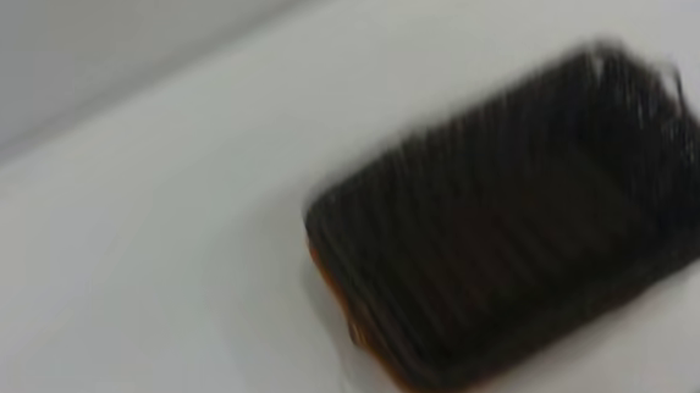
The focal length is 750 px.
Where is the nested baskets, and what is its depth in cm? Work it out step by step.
Position in the image: (503, 230)
Endpoints: (464, 111), (583, 324)
Apparent size = sqrt((583 - 464)**2 + (324 - 111)**2) = 244 px
Actual size ~ 18.9 cm
Distance from the camera = focal length * actual size / apparent size = 750 * 18.9 / 244 = 58.1 cm
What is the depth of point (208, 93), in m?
0.746
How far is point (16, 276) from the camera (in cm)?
68.4
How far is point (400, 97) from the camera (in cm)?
73.4
